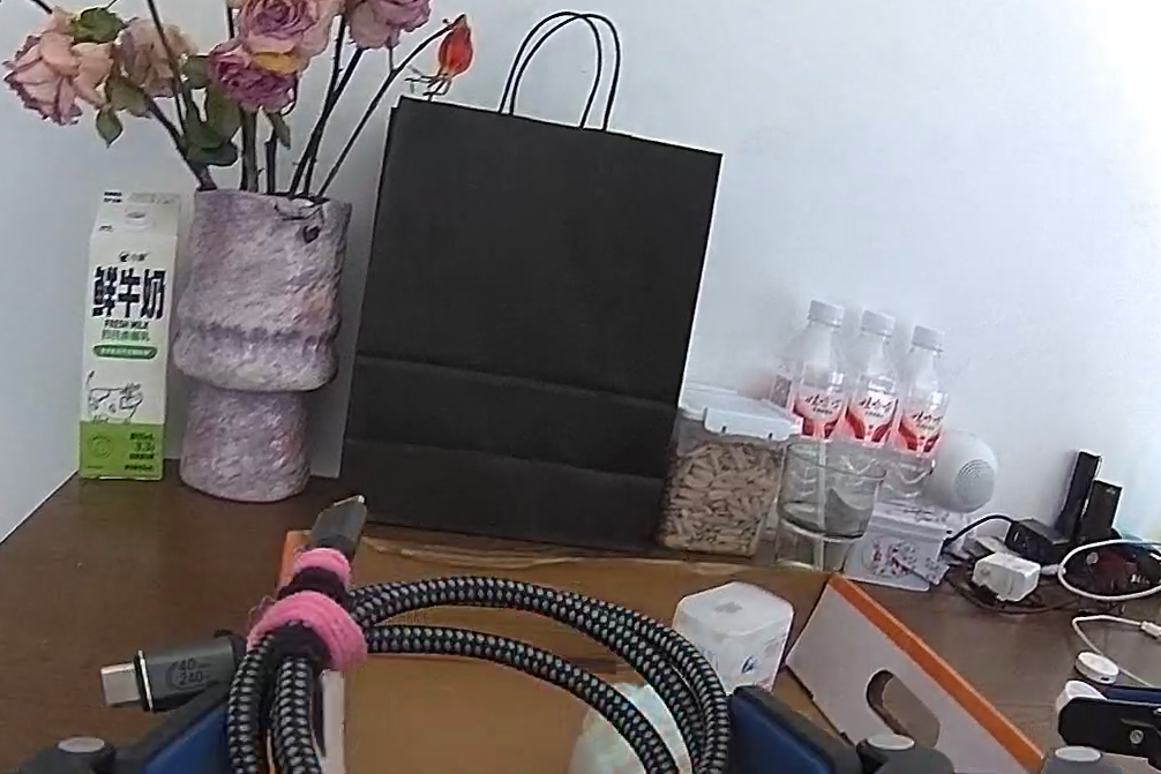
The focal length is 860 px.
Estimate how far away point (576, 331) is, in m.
0.64
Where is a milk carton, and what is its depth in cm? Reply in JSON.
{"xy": [134, 232], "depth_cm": 60.5}
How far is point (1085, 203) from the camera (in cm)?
74.4
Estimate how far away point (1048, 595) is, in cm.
73.0
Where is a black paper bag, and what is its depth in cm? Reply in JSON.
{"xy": [538, 257], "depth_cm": 62.5}
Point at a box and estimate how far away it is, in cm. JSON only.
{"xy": [454, 752], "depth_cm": 39.7}
